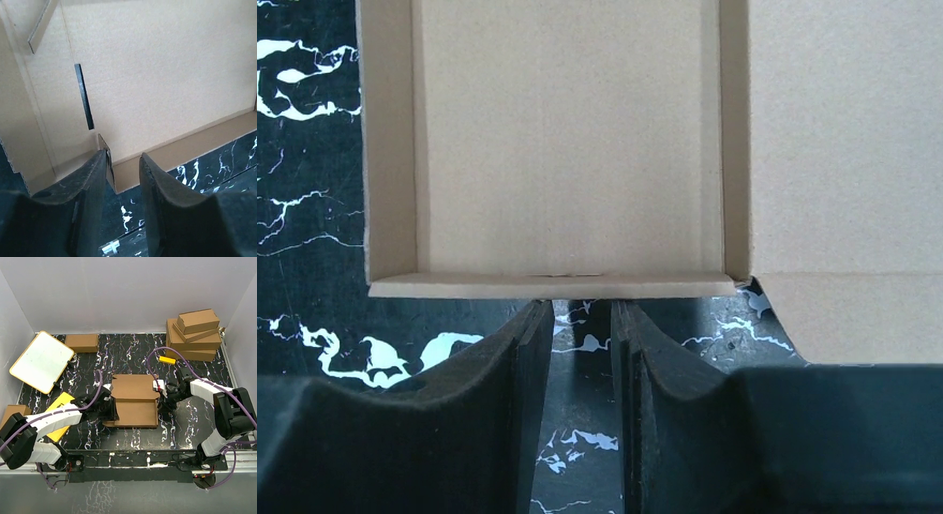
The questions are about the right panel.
How far are the fingers' ends from the paper box at pixel (568, 139)? [m] Answer: around 0.070 m
